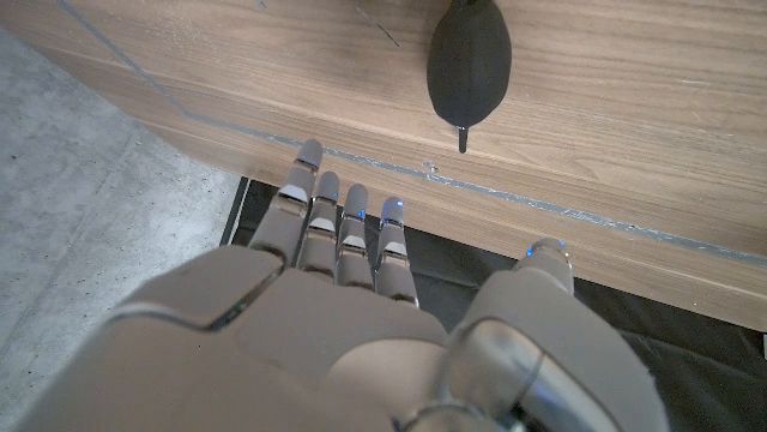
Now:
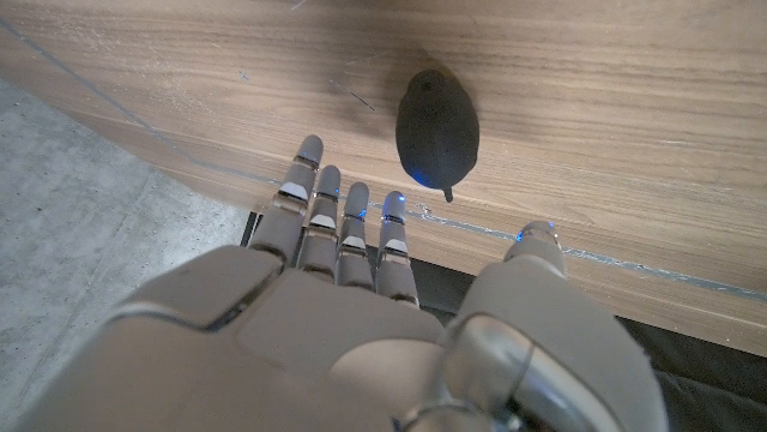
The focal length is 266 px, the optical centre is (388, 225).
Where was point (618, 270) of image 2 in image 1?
[610, 232]
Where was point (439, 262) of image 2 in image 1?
[435, 230]
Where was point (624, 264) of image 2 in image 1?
[617, 225]
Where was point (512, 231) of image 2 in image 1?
[515, 191]
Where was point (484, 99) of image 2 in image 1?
[516, 31]
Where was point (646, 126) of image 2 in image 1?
[669, 64]
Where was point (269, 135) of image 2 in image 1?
[277, 78]
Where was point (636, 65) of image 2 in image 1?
out of view
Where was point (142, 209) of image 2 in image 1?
[126, 167]
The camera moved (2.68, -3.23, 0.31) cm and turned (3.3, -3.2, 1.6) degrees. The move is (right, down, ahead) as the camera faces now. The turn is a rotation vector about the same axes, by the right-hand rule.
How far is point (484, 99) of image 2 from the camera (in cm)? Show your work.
Same point in image 1: (516, 31)
Lens distortion: small, but non-square pixels can throw off triangulation
Estimated depth ≈ 16.5 cm
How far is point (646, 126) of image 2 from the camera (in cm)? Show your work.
Same point in image 1: (669, 64)
Lens distortion: small, but non-square pixels can throw off triangulation
Estimated depth ≈ 14.9 cm
